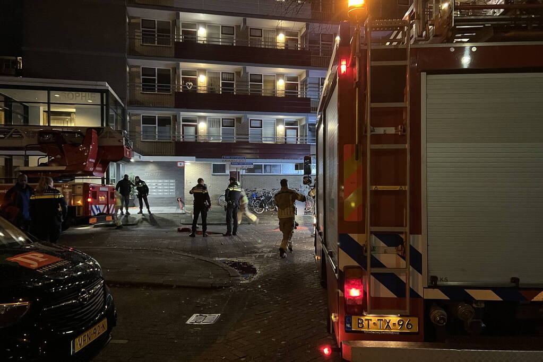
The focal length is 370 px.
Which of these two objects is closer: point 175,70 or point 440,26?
point 440,26

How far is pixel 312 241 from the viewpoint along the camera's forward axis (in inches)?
435

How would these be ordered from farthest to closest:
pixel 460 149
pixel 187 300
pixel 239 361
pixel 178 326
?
1. pixel 187 300
2. pixel 178 326
3. pixel 239 361
4. pixel 460 149

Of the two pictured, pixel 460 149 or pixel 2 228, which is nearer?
pixel 460 149

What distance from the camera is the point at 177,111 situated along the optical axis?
24.4m

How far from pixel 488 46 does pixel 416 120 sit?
0.75 m

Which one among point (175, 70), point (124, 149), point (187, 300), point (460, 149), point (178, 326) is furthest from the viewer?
point (175, 70)

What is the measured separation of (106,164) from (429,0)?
39.0 feet

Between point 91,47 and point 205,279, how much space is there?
20636 millimetres

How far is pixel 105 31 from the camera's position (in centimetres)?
2236

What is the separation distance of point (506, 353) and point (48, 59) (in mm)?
25642

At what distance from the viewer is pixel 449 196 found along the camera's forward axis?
9.15ft

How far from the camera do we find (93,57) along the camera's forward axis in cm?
2214

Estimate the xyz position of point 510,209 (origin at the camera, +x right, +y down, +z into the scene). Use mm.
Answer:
(1787, 214, 2748)

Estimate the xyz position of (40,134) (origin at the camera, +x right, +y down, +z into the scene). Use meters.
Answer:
(-7.32, -1.48, 11.67)

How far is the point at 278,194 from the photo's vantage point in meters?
8.49

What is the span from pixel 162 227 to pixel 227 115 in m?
13.1

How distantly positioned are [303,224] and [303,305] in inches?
393

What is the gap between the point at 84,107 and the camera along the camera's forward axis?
20484 millimetres

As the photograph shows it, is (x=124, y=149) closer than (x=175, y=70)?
Yes

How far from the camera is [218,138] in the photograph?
2570 cm

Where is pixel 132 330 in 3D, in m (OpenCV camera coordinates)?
(-1.71, 1.85, 4.55)

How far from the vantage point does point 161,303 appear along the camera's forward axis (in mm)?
5539
